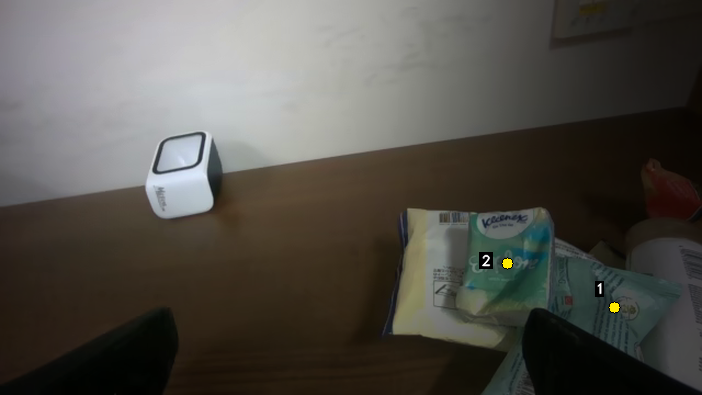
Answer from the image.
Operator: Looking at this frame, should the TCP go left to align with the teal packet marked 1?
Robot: no
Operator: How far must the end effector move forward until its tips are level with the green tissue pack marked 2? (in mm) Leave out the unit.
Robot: 114
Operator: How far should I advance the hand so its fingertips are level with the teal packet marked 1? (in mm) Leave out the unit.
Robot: 79
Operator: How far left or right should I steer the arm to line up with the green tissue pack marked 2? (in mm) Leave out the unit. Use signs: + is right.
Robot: 100
